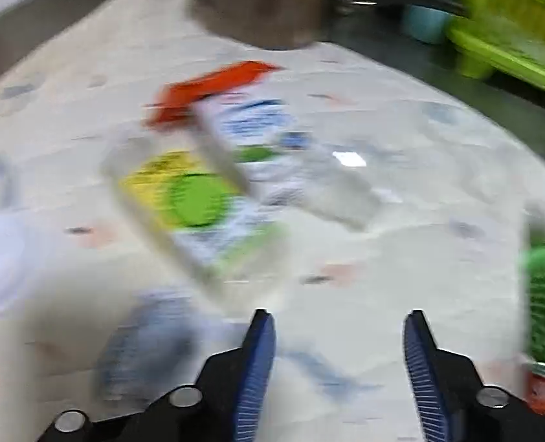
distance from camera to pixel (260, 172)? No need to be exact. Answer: From where the picture was taken, pixel (260, 172) is about 0.27 meters away.
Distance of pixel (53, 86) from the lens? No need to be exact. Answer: The distance between the lens and pixel (53, 86) is 0.37 meters.
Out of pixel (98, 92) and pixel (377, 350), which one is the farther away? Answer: Comparing pixel (98, 92) with pixel (377, 350), the object at greater depth is pixel (98, 92).
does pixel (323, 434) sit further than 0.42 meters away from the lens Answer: no
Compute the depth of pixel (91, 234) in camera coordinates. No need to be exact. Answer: The camera sees pixel (91, 234) at a depth of 0.27 meters.
